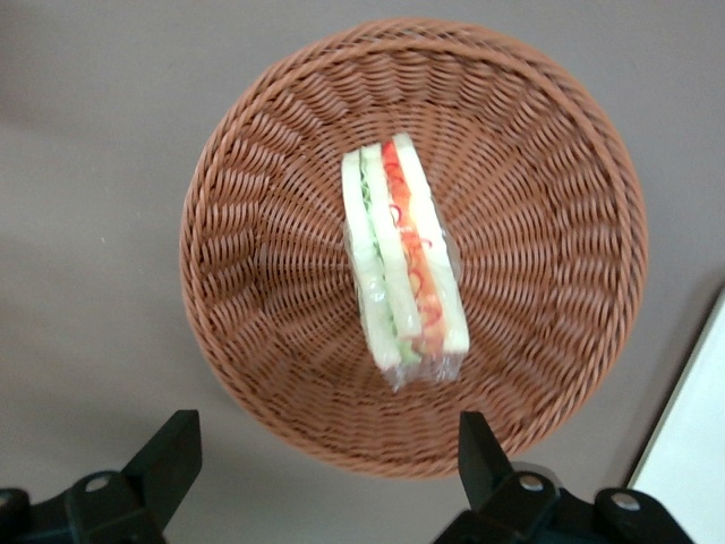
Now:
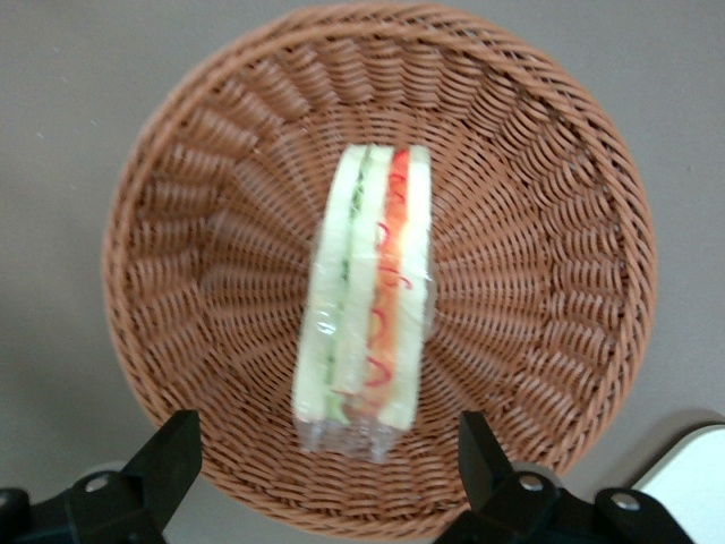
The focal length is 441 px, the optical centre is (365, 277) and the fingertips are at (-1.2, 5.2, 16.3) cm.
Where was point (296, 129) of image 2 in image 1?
[297, 159]
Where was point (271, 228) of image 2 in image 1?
[305, 244]
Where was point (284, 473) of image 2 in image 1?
[387, 439]
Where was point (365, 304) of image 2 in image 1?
[401, 268]
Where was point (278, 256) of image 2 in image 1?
[319, 265]
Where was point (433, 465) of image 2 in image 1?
[507, 392]
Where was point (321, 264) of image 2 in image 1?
[357, 252]
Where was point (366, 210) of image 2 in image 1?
[376, 199]
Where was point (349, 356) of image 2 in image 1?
[404, 309]
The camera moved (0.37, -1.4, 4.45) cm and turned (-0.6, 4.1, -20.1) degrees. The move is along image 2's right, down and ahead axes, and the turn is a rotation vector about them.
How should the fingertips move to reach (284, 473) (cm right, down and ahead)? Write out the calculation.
Same point in image 1: (387, 439)
Lens distortion: small
With the camera's turn undone = (387, 439) rotated by (0.6, -4.1, 20.1) degrees = (300, 427)
Shift in y = 427 - 473 = -46 px
Pixels from centre = 427 - 277 = 150 px
Depth = (focal length × move down - pixels from centre × move ahead) / shift = (441 × (-1.4) - 150 × 4.45) / (-46) = (-617.4 - 667.5) / (-46) = -1284.9 / (-46) = 27.9 cm
Right of the camera = (x - centre x) × depth / focal length = (284 - 365) × 27.9 / 441 = -5.1 cm
Down from the camera = (y - centre y) × depth / focal length = (473 - 277) × 27.9 / 441 = 12.4 cm
From the fingertips = (right, down, depth) - fingertips = (-5.1, 12.4, 27.9) - (-1.2, 5.2, 16.3) = (-3.9, 7.2, 11.6) cm
Would the fingertips close on that exact spot? no
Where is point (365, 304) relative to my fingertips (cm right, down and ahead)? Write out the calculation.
Same point in image 1: (401, 268)
Lens distortion: small
With the camera's turn undone = (401, 268) rotated by (0.6, -4.1, 20.1) degrees = (372, 271)
Shift in y = 271 - 304 = -33 px
Pixels from centre = 271 - 277 = -6 px
Depth = (focal length × move down - pixels from centre × move ahead) / shift = (441 × (-1.4) - (-6) × 4.45) / (-33) = (-617.4 - (-26.7)) / (-33) = -590.7 / (-33) = 17.9 cm
Right of the camera = (x - centre x) × depth / focal length = (365 - 365) × 17.9 / 441 = 0.0 cm
Down from the camera = (y - centre y) × depth / focal length = (304 - 277) × 17.9 / 441 = 1.1 cm
From the fingertips = (right, down, depth) - fingertips = (0.0, 1.1, 17.9) - (-1.2, 5.2, 16.3) = (1.2, -4.1, 1.6) cm
Would the fingertips close on that exact spot? no
